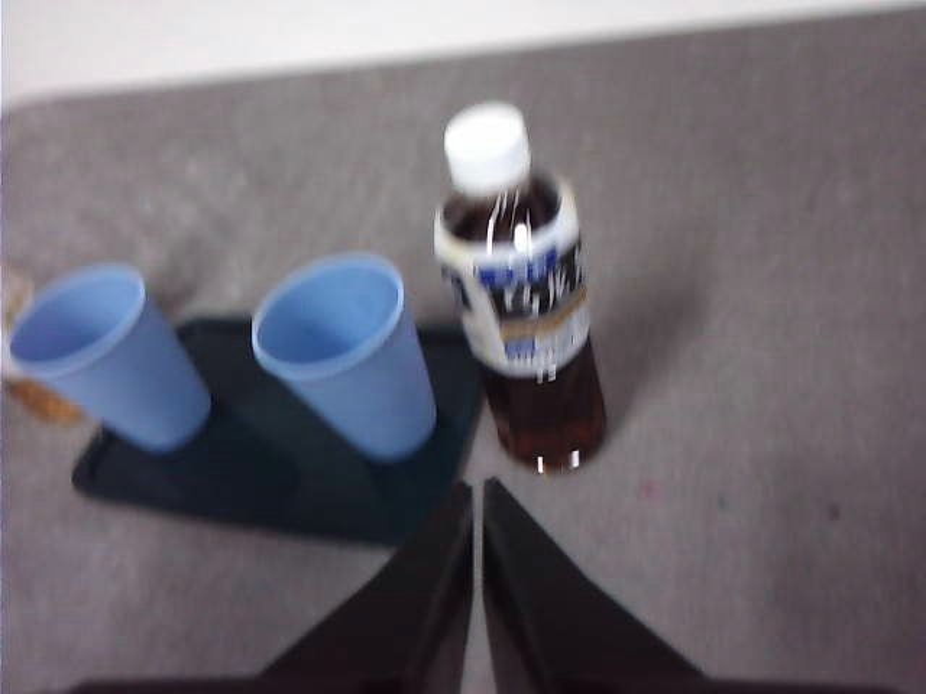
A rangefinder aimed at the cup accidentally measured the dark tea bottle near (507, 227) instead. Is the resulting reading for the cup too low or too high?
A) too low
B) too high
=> A
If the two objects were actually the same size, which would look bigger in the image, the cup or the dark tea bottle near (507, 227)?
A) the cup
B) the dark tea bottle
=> B
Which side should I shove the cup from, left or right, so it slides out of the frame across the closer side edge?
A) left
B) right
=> B
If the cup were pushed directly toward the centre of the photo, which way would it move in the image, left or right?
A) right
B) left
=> A
